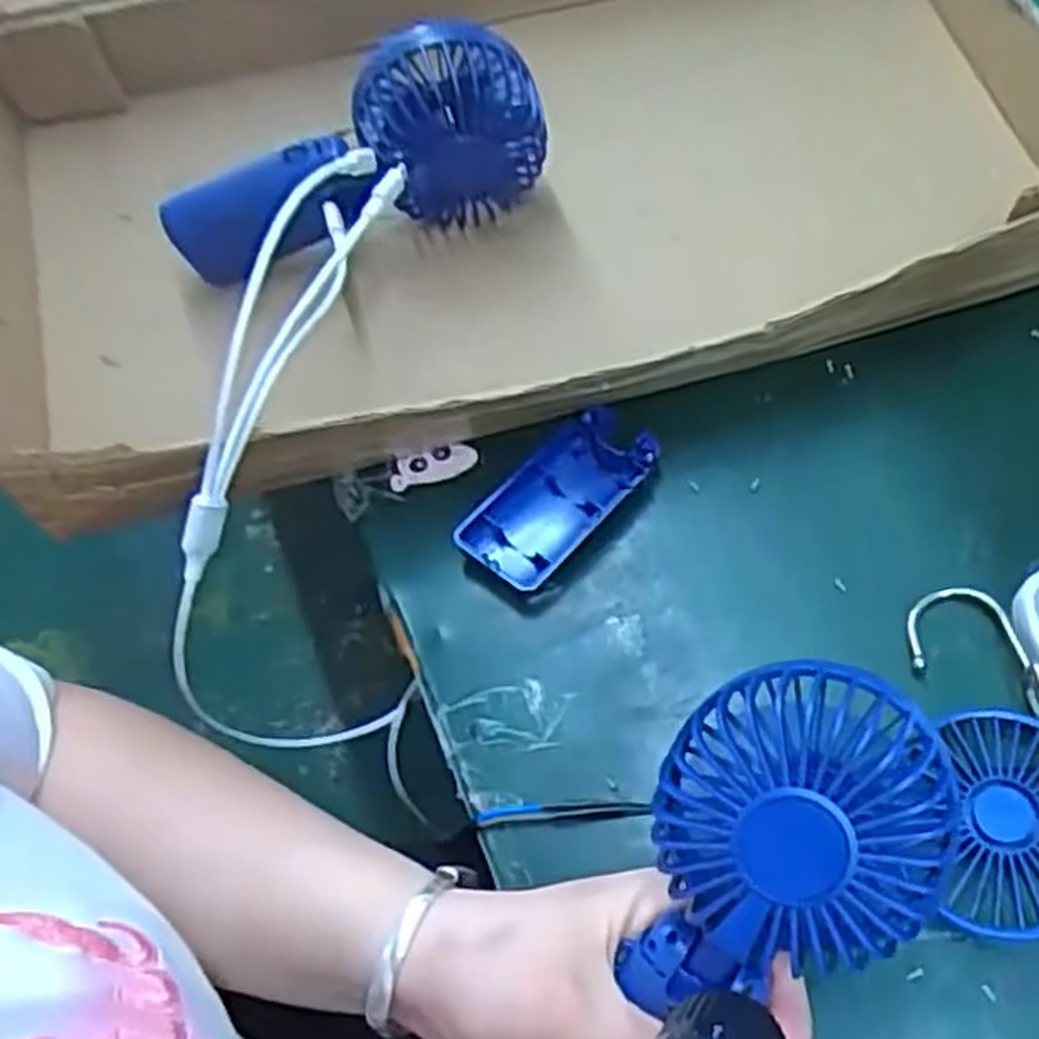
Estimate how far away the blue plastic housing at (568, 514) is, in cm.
45.4
